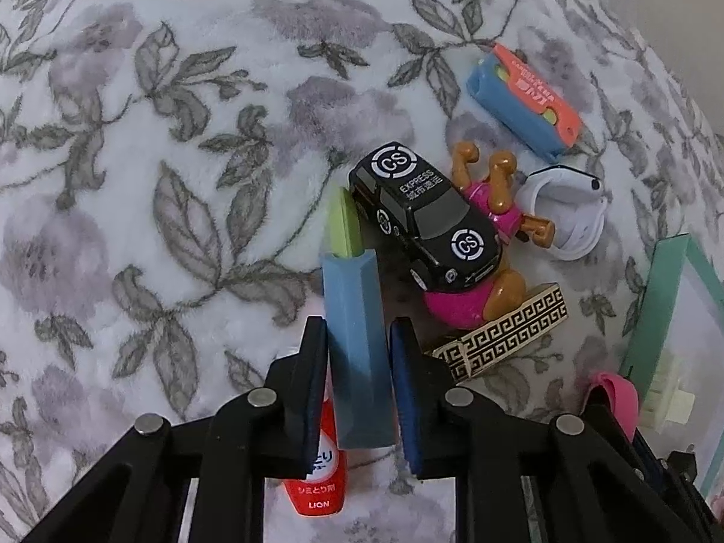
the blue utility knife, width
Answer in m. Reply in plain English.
The real-world width of the blue utility knife is close to 0.018 m.
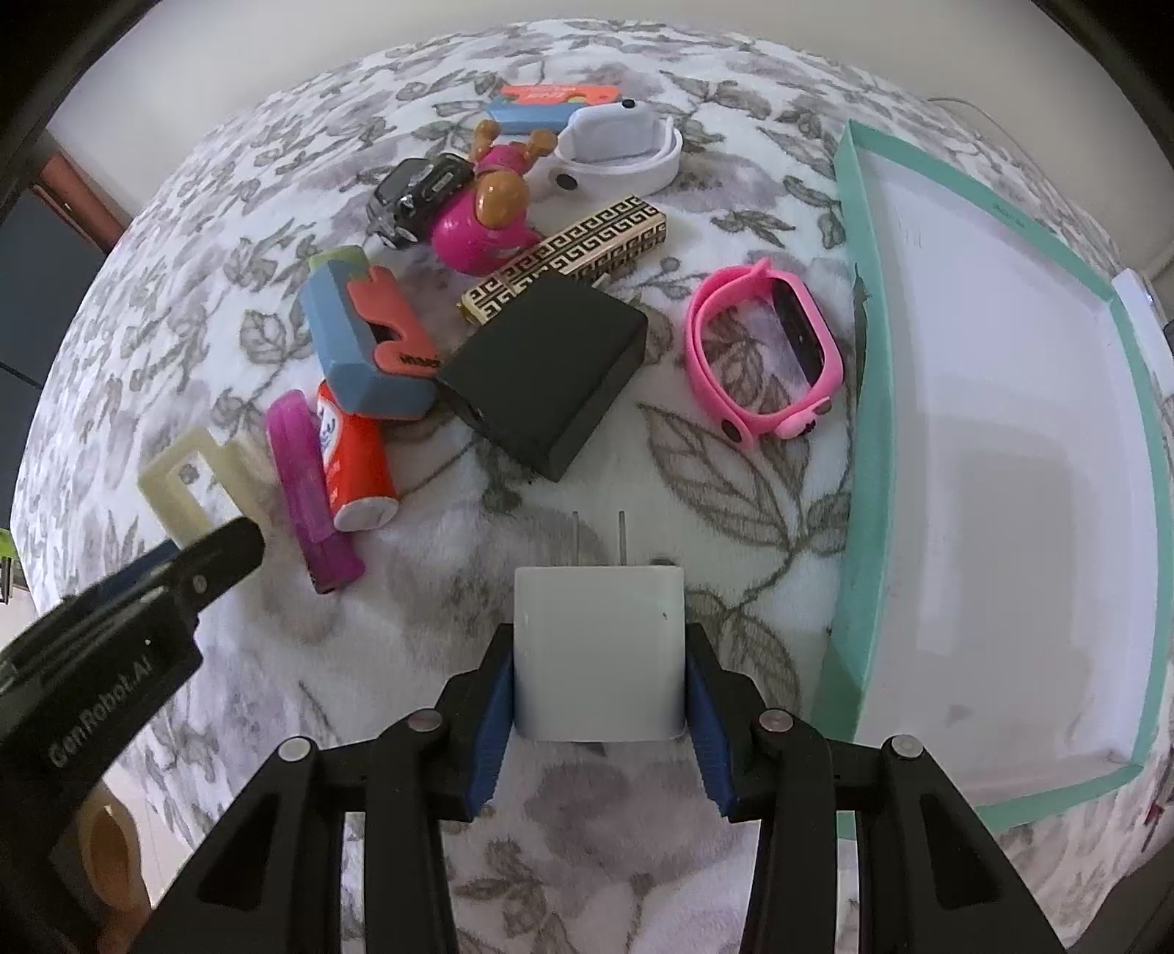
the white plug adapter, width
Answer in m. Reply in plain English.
The real-world width of the white plug adapter is close to 0.040 m.
